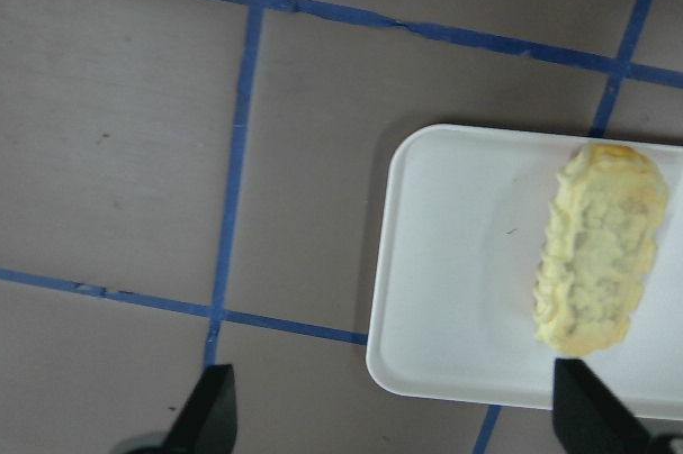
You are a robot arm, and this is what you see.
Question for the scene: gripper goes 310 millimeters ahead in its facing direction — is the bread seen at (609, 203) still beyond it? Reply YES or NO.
NO
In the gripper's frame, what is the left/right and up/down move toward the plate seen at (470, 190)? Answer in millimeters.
70 right; 30 up
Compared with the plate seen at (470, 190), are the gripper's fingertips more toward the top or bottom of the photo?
bottom
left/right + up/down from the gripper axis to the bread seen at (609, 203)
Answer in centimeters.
14.5 right; 2.8 up
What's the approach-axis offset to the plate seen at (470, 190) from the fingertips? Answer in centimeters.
21.0
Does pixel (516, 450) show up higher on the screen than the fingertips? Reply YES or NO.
NO
